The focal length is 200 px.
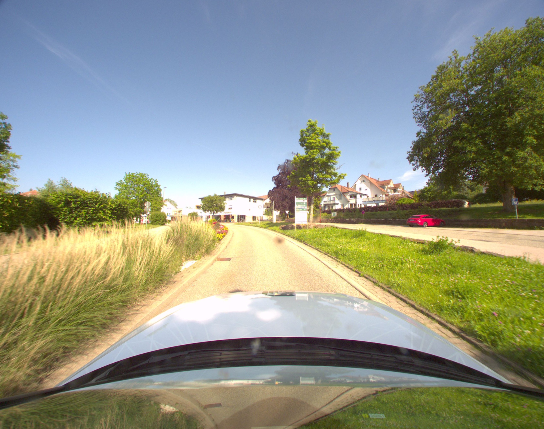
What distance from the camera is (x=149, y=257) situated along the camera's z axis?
3636mm

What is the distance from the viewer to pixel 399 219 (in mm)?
30609

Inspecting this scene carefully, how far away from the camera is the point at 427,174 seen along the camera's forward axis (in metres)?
25.2

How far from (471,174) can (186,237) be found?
30.2 meters

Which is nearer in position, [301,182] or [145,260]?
[145,260]

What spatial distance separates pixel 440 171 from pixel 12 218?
125 ft

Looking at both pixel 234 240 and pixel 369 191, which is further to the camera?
pixel 369 191

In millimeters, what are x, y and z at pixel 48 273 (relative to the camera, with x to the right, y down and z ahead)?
(-2088, 546, 1868)

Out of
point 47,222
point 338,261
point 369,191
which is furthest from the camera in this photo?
point 369,191

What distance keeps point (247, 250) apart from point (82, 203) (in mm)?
11383

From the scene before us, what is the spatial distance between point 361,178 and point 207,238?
74.1 m

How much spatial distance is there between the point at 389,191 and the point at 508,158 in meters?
54.2

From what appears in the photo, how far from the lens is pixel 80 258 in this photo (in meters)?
2.15

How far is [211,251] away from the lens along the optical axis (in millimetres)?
7524

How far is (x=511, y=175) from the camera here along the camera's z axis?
20.8m

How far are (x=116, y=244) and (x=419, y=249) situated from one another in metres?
7.81

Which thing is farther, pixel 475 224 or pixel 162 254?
pixel 475 224

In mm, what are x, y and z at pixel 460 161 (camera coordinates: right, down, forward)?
(19500, -5457, 21537)

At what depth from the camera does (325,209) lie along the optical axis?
6154 centimetres

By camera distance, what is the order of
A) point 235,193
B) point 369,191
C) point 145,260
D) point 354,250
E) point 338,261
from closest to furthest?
point 145,260, point 338,261, point 354,250, point 235,193, point 369,191

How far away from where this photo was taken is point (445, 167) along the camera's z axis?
2560 cm

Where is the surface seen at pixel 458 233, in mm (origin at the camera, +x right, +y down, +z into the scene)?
(13831, 1513, 15429)

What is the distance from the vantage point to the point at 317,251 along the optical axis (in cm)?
822
